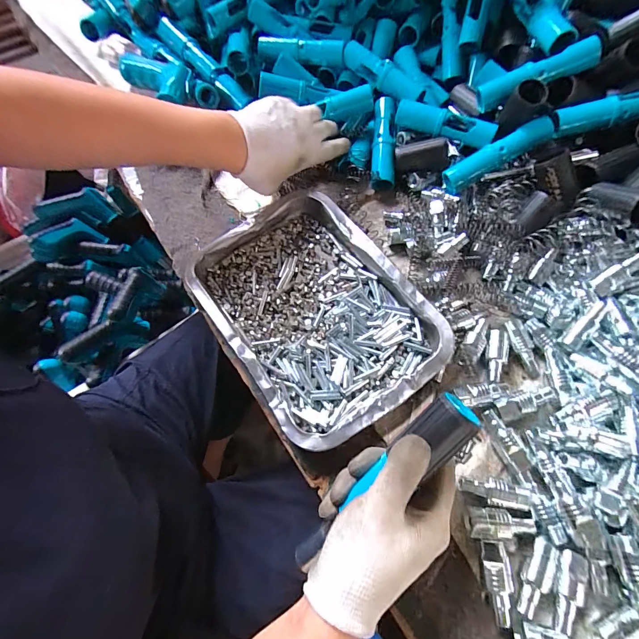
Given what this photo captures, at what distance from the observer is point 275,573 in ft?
1.154

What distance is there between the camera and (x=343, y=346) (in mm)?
348

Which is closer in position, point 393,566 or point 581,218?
point 393,566

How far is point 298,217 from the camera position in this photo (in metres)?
0.425

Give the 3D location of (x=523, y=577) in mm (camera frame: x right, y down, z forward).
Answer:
(150, 190, 258)

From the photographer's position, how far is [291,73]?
1.564 feet

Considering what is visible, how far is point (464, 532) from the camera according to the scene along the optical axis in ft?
0.927

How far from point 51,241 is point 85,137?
0.500 meters

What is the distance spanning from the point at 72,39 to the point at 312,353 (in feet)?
2.400

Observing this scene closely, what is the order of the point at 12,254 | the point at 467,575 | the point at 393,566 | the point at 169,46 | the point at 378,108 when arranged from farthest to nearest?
the point at 12,254 → the point at 169,46 → the point at 378,108 → the point at 467,575 → the point at 393,566

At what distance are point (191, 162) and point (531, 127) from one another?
37.3cm

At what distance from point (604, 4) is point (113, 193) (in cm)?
93.5

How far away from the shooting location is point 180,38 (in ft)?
1.698

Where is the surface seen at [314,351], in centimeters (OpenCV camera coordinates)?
(-0.5, 3.2, 34.8)

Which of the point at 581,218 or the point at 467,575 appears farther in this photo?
the point at 581,218

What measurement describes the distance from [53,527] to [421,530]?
0.220 m

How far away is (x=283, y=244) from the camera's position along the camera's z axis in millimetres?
416

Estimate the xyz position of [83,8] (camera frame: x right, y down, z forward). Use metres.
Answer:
(-0.454, -0.599, 0.676)

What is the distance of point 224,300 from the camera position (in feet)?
1.262

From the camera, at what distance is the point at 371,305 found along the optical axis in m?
0.370

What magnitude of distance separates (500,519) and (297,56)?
58.5cm

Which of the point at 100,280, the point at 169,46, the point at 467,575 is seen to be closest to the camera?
the point at 467,575

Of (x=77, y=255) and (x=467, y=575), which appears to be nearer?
(x=467, y=575)
